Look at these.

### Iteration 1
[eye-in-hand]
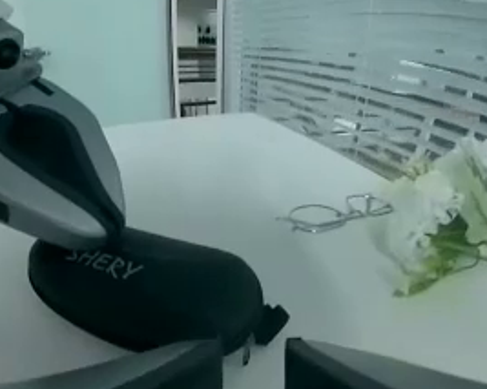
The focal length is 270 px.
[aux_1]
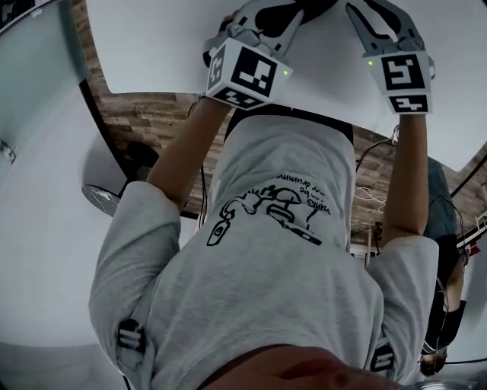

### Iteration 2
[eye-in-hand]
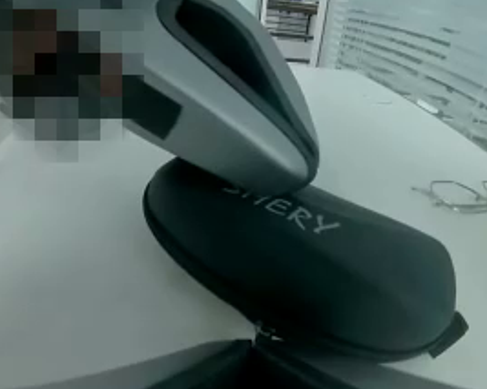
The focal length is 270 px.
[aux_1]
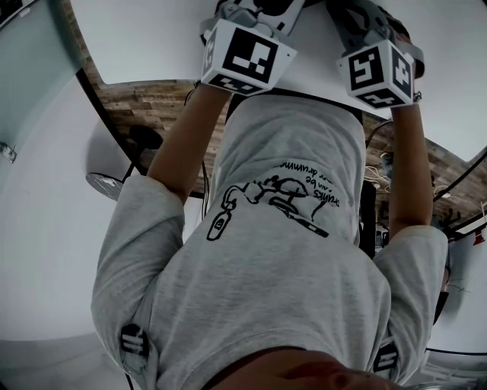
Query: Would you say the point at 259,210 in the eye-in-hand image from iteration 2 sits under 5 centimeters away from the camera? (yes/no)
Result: No.
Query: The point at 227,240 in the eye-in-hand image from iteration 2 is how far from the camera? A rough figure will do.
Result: Around 11 centimeters.
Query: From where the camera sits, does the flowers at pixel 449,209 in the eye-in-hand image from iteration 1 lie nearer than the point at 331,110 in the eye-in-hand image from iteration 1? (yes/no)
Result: Yes.
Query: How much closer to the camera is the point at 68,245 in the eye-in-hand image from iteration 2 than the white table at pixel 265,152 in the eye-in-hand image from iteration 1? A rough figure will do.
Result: 28 centimeters.
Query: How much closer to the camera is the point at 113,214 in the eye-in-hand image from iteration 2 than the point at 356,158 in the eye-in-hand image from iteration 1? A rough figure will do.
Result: 27 centimeters.
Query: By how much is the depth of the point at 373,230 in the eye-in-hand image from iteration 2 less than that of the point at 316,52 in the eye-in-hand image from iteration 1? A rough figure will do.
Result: 39 centimeters.
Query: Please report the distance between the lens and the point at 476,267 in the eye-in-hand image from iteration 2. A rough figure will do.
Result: Around 16 centimeters.
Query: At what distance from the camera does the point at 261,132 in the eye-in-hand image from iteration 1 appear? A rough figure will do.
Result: Around 54 centimeters.
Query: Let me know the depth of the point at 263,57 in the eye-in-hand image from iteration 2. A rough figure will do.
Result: Around 11 centimeters.
